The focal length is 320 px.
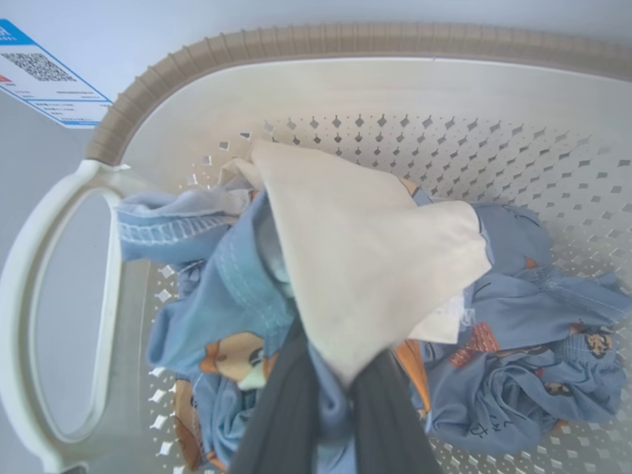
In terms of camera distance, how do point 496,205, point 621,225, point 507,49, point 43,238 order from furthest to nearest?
point 496,205
point 621,225
point 507,49
point 43,238

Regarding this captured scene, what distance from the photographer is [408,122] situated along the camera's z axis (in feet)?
0.557

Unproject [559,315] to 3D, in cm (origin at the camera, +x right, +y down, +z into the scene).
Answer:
(14.4, 4.7, 17.9)

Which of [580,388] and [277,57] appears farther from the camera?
[580,388]

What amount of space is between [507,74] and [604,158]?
85 millimetres

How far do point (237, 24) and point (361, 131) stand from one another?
0.264 ft

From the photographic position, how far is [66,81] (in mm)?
172

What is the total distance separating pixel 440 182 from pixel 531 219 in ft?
0.246

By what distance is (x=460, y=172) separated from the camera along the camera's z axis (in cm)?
21.7

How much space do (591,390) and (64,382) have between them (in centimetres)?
39.5

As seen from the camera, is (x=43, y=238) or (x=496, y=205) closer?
(x=43, y=238)

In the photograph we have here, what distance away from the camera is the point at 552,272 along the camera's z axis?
0.197 m

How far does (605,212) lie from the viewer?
0.597 ft

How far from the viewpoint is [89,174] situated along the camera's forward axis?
0.111 metres

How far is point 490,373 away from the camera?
192 mm

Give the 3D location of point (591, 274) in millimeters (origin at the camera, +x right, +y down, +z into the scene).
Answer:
(184, 26, 199)

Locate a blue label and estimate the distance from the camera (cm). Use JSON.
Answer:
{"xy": [16, 68], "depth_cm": 16.1}

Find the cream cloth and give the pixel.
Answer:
[357,263]

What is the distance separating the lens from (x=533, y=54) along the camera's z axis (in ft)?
0.418
